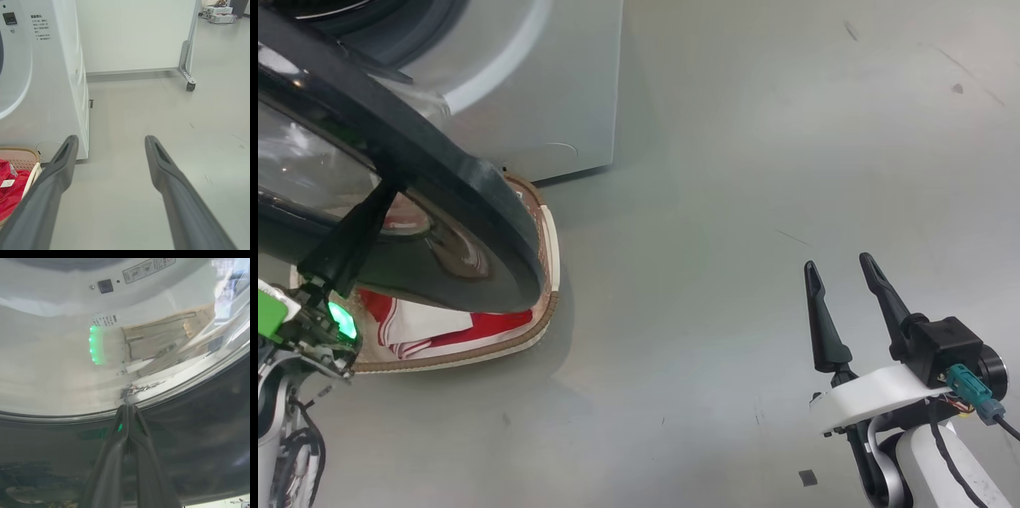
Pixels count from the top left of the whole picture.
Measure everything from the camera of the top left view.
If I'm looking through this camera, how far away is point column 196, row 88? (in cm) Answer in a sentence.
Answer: Looking through the camera, point column 196, row 88 is about 106.4cm away.
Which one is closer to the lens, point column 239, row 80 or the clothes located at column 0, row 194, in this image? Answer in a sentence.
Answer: Between point column 239, row 80 and the clothes located at column 0, row 194, the one that comes first in depth is the clothes located at column 0, row 194.
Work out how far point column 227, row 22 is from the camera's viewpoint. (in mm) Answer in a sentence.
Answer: The distance between the lens and point column 227, row 22 is 2770mm.
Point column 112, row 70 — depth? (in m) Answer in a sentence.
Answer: From the viewpoint of this photo, point column 112, row 70 is 1.064m away.
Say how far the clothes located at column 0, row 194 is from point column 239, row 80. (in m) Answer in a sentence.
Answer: In the real scene, the clothes located at column 0, row 194 and point column 239, row 80 are separated by 1.355m, point to point.
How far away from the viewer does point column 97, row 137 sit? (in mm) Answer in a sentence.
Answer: Along the camera's viewing axis, point column 97, row 137 is 732mm out.
